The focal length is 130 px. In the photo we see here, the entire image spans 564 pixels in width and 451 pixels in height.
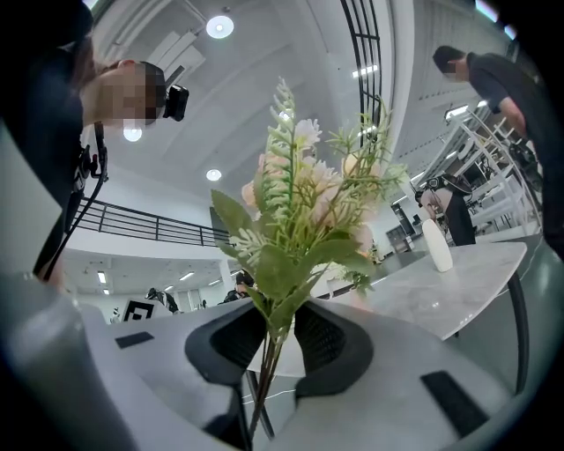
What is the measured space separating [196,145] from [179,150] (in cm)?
61.8

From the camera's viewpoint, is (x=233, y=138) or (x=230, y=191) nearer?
(x=233, y=138)

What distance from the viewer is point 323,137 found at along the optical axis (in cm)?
487.4

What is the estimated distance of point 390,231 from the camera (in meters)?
4.462

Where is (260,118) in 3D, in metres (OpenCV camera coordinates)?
(-0.743, -3.771, 3.689)

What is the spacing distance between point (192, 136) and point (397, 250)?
826.7 centimetres

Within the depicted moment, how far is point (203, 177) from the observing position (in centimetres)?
474.0

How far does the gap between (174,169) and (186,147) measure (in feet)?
3.240

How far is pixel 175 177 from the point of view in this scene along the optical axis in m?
4.088

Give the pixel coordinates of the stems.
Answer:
[263,379]

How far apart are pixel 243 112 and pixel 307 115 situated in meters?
2.226

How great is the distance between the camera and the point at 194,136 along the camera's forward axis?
10.797 ft

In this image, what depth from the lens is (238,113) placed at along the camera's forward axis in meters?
3.268

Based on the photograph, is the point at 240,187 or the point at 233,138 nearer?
the point at 233,138

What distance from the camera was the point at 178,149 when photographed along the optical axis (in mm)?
3339

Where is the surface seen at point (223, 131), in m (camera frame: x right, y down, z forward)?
(-1.953, -3.262, 3.606)

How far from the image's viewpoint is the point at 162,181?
3.879 metres
